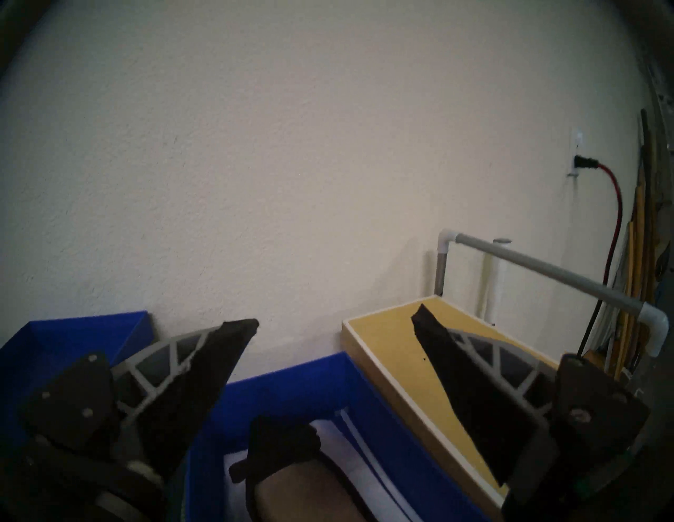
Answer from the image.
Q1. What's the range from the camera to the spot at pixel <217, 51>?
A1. Around 22 cm.

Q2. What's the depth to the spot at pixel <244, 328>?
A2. Around 10 cm.

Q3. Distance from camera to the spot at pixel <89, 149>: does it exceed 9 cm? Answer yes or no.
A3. yes

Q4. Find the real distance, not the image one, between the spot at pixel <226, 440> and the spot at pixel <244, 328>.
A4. The distance is about 24 cm.

